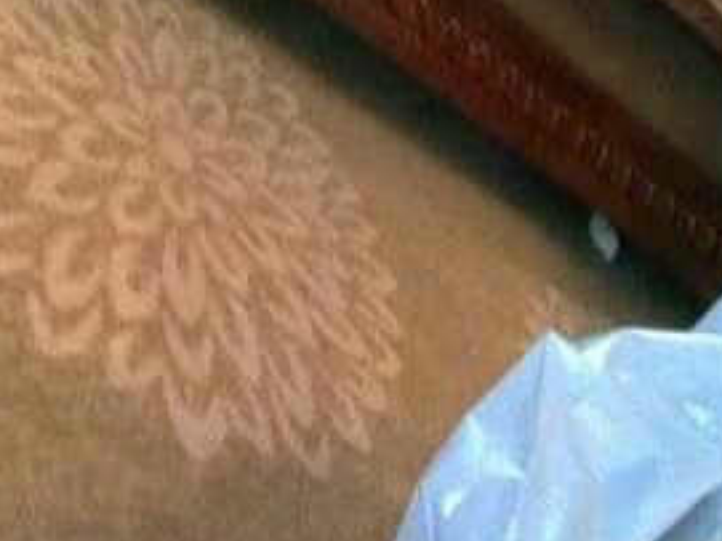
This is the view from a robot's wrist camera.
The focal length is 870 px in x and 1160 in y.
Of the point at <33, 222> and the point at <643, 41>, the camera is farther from the point at <643, 41>.
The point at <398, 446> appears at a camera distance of 64.3cm.
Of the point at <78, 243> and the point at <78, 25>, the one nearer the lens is the point at <78, 243>.
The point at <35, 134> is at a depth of 55.4cm.
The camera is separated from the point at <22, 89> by 56.9cm.
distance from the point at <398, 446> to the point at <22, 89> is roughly 32.7cm
